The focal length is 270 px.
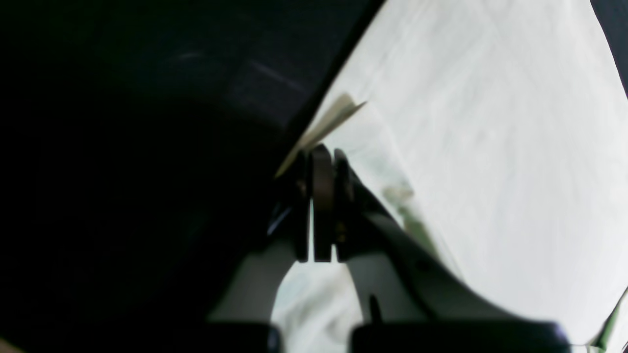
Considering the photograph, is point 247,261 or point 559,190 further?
point 559,190

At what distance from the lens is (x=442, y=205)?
167mm

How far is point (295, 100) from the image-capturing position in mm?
124

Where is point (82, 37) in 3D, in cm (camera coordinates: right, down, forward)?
(-8.4, -5.0, 9.3)

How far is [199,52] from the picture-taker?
0.107 meters

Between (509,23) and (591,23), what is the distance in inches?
4.12

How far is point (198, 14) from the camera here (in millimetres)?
106

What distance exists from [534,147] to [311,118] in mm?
178

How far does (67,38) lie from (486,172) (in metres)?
0.224

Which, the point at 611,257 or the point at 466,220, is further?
the point at 611,257

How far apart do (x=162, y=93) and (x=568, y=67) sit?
283mm

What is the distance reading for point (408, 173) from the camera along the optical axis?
152mm

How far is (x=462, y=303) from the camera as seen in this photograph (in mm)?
53

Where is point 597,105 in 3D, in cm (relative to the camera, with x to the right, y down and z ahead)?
(24.7, -6.5, 23.2)

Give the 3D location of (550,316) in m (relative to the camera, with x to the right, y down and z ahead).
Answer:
(0.208, 0.124, 0.235)

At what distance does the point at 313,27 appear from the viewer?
124mm

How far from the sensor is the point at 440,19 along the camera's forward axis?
0.496ft

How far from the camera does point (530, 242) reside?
0.208 m

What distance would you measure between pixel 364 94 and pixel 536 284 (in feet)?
0.716

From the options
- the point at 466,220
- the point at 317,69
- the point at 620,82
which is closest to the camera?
the point at 317,69

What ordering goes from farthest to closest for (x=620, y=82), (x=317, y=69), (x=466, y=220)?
1. (x=620, y=82)
2. (x=466, y=220)
3. (x=317, y=69)

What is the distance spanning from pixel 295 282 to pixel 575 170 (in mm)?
256

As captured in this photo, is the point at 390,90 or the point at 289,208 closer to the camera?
the point at 289,208
